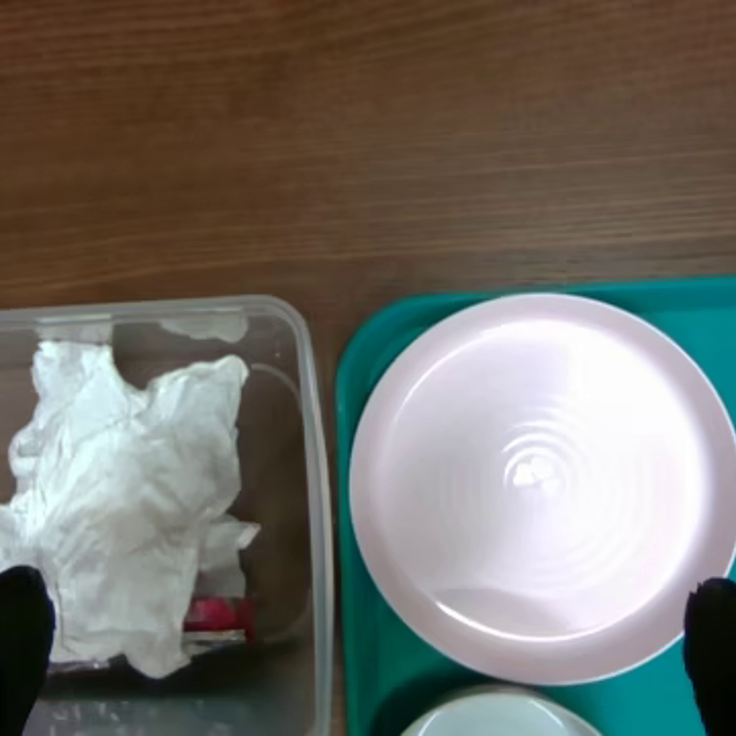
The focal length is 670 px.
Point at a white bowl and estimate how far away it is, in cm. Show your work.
Position in the image: (548, 461)
Edges: (427, 641), (663, 333)
Size in the image = √((663 − 427)² + (641 − 333)²) = 388 px
Real size ≈ 19.0 cm
Depth = focal length × real size ÷ size in the image = 670 × 19.0 ÷ 388 = 32.8 cm
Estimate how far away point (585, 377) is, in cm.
33.3
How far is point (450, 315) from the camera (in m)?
0.330
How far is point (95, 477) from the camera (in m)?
0.327
